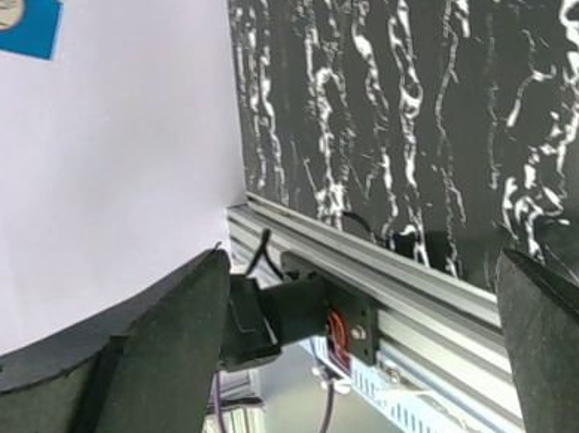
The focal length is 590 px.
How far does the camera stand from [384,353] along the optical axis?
54.3cm

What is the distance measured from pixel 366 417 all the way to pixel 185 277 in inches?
20.55

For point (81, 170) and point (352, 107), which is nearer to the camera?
point (352, 107)

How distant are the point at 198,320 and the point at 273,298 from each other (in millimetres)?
471

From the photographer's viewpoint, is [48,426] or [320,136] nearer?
[48,426]

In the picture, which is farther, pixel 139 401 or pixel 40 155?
pixel 40 155

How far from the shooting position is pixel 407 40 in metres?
0.42

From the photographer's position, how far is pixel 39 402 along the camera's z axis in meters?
0.07

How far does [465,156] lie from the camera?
15.39 inches

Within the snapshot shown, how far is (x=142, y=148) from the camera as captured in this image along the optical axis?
2.696ft

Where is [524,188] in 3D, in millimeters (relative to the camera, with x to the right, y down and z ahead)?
(145, -17, 345)

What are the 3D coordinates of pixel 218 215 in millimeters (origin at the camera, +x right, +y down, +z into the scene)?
(-104, -3, 889)

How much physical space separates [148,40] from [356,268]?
44.1 centimetres

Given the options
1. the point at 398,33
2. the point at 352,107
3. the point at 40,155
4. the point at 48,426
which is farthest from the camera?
the point at 40,155

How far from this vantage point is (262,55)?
2.212ft

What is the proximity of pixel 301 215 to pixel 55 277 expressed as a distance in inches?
14.42

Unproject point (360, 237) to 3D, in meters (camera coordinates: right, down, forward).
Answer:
(0.067, 0.019, 0.544)

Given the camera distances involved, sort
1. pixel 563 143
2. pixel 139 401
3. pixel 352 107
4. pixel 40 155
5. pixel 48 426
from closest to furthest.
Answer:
pixel 48 426, pixel 139 401, pixel 563 143, pixel 352 107, pixel 40 155

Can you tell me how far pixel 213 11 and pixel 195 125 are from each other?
16.1cm

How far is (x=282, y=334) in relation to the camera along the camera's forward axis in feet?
1.93

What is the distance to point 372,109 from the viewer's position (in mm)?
483

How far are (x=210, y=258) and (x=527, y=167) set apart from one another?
10.26 inches

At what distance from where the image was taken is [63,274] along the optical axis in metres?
0.82
